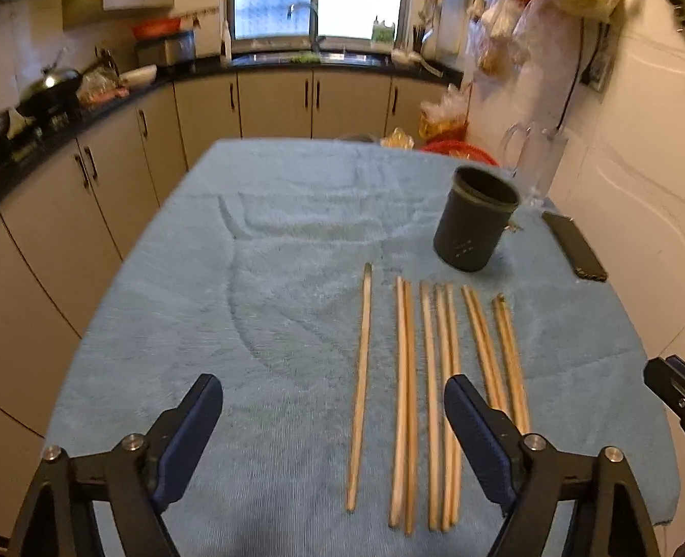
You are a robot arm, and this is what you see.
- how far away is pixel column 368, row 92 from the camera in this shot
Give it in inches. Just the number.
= 49.7
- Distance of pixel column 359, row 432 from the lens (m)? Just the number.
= 0.204
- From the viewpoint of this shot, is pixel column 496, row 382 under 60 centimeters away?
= Yes.
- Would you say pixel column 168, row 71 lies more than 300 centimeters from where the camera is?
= No.
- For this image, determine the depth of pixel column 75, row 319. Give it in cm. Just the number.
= 74.5
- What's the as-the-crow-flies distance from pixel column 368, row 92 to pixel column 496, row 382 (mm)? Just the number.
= 1400
